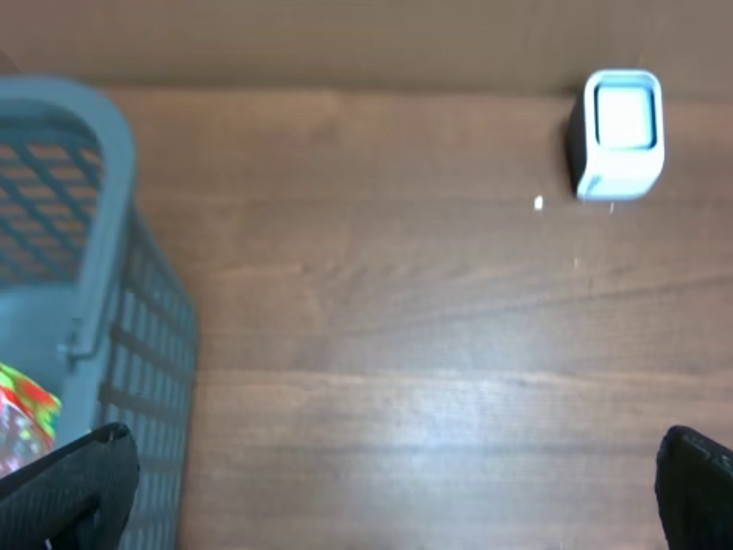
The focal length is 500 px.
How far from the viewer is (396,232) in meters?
0.576

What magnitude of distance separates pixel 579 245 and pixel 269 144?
0.395 m

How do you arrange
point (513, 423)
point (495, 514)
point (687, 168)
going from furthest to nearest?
point (687, 168)
point (513, 423)
point (495, 514)

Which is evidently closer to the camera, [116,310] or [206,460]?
[116,310]

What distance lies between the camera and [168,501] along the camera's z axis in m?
0.421

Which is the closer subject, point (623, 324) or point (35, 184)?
point (35, 184)

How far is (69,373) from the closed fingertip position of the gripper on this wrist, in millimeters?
209

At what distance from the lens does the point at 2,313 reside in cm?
51.7

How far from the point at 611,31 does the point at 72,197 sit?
1.925ft

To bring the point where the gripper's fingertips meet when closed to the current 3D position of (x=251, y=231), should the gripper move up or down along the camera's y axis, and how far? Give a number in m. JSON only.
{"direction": "up", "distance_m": 0.084}

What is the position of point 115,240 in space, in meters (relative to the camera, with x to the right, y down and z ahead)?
(-0.132, -0.018, 0.267)

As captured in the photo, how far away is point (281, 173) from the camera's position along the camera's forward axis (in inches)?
23.99

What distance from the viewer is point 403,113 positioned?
64.2 cm

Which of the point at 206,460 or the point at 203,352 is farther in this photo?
the point at 203,352

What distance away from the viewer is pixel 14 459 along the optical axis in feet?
1.319

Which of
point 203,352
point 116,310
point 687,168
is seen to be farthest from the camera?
point 687,168

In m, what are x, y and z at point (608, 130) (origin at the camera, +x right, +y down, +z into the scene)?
(0.271, -0.161, 0.540)

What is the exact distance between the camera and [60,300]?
20.53 inches

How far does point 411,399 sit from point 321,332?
0.387 feet

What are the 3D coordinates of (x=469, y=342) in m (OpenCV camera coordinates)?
(0.110, 0.073, 0.525)

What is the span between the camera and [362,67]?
0.635 metres

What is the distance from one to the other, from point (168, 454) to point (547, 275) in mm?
418

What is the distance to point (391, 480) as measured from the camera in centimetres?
47.5

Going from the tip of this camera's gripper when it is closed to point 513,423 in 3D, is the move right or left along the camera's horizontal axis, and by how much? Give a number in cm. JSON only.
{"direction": "right", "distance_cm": 14.5}

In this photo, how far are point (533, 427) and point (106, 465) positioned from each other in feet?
1.561

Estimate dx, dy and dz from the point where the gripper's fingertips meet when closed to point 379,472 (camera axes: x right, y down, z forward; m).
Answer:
(0.009, 0.157, 0.384)

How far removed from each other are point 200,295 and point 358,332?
17.7 cm
